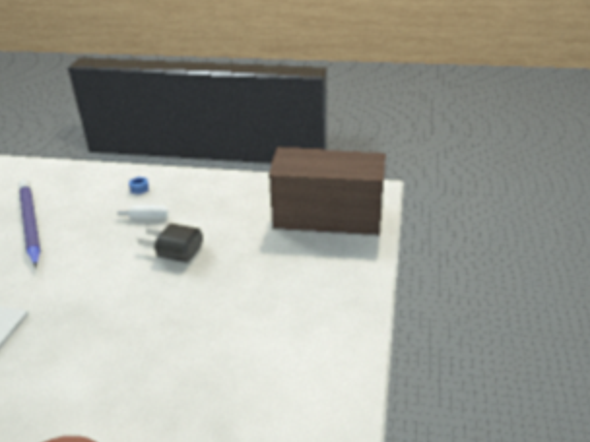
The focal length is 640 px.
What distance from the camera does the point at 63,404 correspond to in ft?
1.170

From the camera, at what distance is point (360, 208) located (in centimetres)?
46.5

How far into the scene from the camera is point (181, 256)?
1.467ft

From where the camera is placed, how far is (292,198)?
47.0 cm

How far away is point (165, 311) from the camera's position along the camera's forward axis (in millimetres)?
417

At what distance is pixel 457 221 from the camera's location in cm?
177.4

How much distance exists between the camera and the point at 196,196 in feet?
1.740

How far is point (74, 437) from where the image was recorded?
0.303 m
